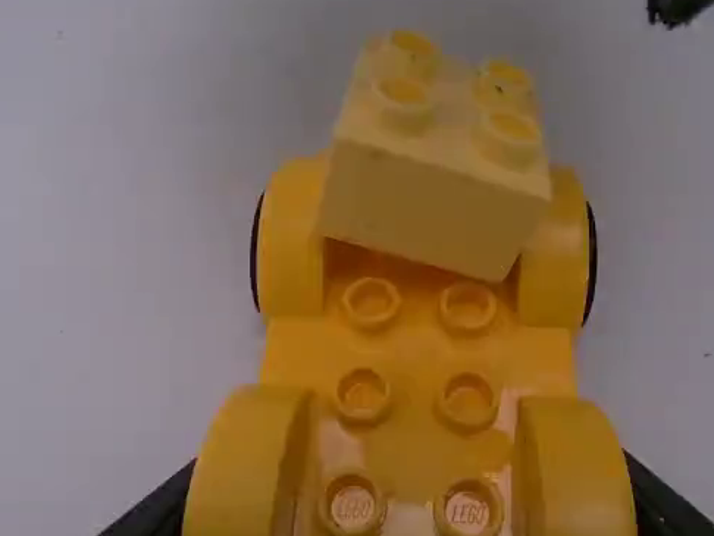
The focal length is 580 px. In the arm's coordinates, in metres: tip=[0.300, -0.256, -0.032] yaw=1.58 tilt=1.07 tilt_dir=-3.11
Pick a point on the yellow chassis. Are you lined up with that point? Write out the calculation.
Yellow chassis: pixel (417, 413)
Going straight down, the gripper lands at: (410, 479)
Offset right in the picture ~ 0.001 m
Offset up in the picture ~ 0.006 m
Picture right, in the arm's axes = (cos(yaw), sin(yaw)) = (cos(1.58), sin(1.58)) = (-0.009, 1.000)
Picture up, in the arm's axes = (-sin(yaw), cos(yaw)) = (-1.000, -0.009)
Move = offset right * picture right + offset up * picture up = 0.001 * (-0.009, 1.000) + 0.006 * (-1.000, -0.009) = (-0.006, 0.001) m
Target = tip + move = (0.300, -0.256) + (-0.006, 0.001) = (0.294, -0.255) m
Distance to move = sqrt((-0.006)**2 + 0.001**2) = 0.006 m
Lined up (within 0.02 m)? 0.006 < 0.02, so yes
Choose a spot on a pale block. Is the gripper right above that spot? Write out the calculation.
Pale block: pixel (432, 207)
Going straight down, the gripper lands at: (410, 479)
Offset right in the picture ~ 0.004 m
Offset up in the picture ~ 0.030 m
Picture right, in the arm's axes = (cos(yaw), sin(yaw)) = (cos(1.58), sin(1.58)) = (-0.009, 1.000)
Picture up, in the arm's axes = (-sin(yaw), cos(yaw)) = (-1.000, -0.009)
Move = offset right * picture right + offset up * picture up = 0.004 * (-0.009, 1.000) + 0.030 * (-1.000, -0.009) = (-0.030, 0.004) m
Target = tip + move = (0.300, -0.256) + (-0.030, 0.004) = (0.270, -0.252) m
Distance to move = sqrt((-0.030)**2 + 0.004**2) = 0.030 m
Lined up (within 0.02 m)? 0.030 >= 0.02, so no
